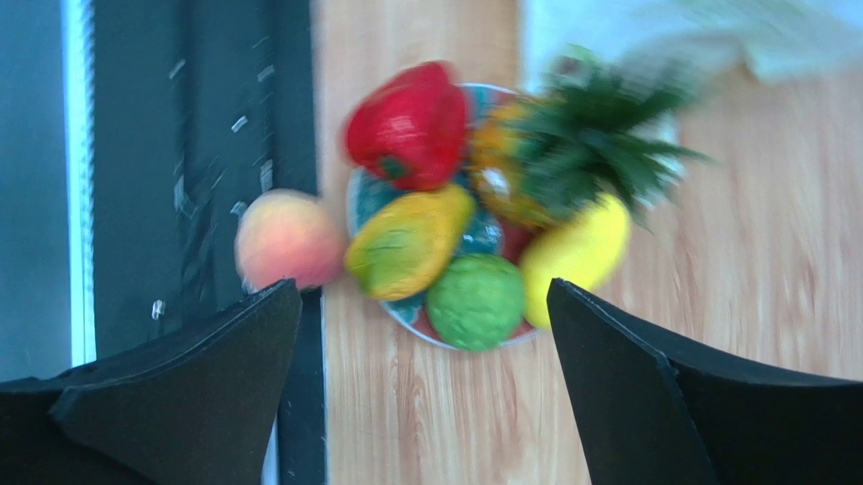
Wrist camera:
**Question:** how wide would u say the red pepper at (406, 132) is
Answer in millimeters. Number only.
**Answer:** 79

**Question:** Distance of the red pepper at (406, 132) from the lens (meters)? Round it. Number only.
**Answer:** 0.27

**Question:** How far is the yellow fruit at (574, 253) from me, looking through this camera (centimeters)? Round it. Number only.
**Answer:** 32

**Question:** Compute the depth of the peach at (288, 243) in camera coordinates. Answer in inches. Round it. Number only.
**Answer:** 11

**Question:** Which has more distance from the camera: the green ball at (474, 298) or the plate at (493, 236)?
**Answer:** plate

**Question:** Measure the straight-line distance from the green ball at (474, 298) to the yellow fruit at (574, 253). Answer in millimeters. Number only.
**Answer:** 87

